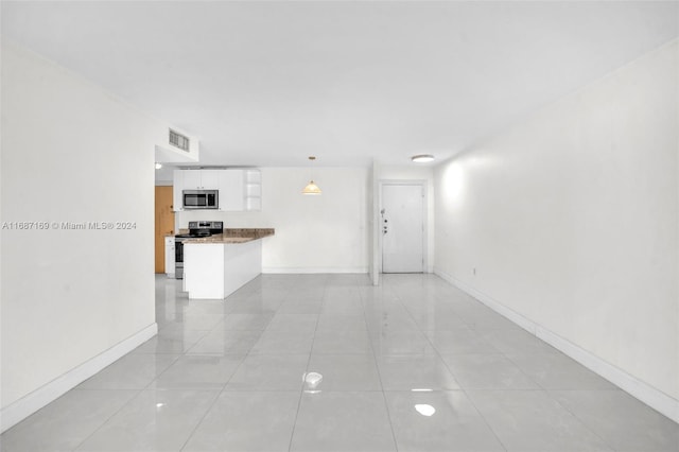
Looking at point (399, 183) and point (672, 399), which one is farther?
point (399, 183)

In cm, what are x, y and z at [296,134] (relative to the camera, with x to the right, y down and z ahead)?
(-60, -127, 442)

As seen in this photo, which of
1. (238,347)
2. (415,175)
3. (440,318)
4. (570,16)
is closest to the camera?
(570,16)

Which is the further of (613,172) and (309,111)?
(309,111)

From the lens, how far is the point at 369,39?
2047 millimetres

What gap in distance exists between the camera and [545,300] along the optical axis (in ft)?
10.8

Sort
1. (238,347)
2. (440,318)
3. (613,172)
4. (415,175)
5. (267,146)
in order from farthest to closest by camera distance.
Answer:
1. (415,175)
2. (267,146)
3. (440,318)
4. (238,347)
5. (613,172)

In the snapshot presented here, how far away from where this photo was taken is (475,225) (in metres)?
5.08

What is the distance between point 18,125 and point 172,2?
1364 mm

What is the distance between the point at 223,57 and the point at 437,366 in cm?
296

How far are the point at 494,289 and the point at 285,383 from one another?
10.7ft

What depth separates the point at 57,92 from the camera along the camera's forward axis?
2.35m

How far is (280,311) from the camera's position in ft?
14.4

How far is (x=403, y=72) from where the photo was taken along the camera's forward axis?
2512mm

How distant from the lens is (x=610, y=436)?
186cm

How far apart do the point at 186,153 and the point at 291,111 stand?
69.0 inches

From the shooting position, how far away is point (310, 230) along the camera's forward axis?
24.4ft

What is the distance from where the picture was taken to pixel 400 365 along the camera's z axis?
2.75 metres

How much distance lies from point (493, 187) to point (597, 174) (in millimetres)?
1800

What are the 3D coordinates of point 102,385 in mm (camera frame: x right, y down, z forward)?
(-1814, 1221, 2436)

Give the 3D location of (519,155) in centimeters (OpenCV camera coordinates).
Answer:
(213, -84, 378)

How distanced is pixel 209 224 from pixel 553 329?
6.74m

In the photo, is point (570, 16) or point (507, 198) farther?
point (507, 198)
